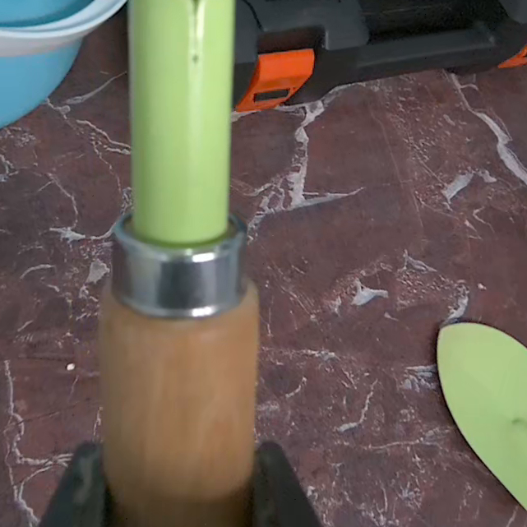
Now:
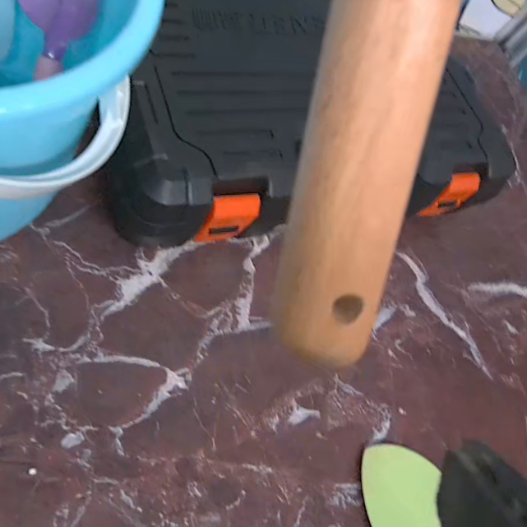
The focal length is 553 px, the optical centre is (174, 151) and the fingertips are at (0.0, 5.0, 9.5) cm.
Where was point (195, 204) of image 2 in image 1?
[236, 64]
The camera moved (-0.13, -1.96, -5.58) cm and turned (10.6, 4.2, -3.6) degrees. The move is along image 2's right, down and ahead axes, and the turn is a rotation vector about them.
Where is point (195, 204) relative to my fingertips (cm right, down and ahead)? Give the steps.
Match in image 1: (236, 64)
Lens distortion: small, but non-square pixels can throw off triangulation
Depth by eye ≈ 36.0 cm
Right of the camera ≈ 1.3 cm
Down from the camera ≈ 3.2 cm
From the fingertips = (right, down, depth) - fingertips = (1.3, 3.2, 36.0) - (0.0, 5.0, 9.5) = (1.3, -1.8, 26.5) cm
Between the fingers? no
